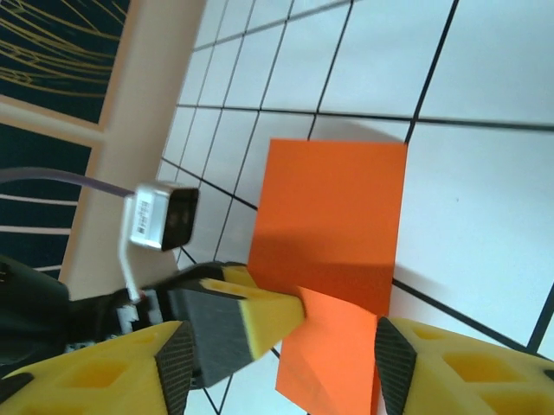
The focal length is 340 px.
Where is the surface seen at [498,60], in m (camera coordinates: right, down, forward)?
(0.120, -0.081, 0.183)

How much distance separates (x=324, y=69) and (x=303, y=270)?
184mm

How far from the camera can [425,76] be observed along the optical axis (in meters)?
0.22

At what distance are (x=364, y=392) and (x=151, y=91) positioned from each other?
614 mm

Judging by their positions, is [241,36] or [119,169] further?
[119,169]

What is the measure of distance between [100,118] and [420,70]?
1.844ft

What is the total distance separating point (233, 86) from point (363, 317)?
0.35 m

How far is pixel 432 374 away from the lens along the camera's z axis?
0.06m

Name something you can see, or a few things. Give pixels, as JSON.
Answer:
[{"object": "grey cable", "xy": [61, 173]}]

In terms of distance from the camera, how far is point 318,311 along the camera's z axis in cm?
20.6

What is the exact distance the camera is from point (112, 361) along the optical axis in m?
0.07

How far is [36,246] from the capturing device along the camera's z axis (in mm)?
603

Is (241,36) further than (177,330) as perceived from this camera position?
Yes

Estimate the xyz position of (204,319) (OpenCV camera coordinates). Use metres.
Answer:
(-0.040, 0.060, 0.189)

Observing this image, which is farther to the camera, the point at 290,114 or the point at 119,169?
the point at 119,169

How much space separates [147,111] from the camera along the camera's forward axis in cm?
63.5

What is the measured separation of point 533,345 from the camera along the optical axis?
0.488 ft

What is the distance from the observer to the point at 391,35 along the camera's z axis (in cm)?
24.5
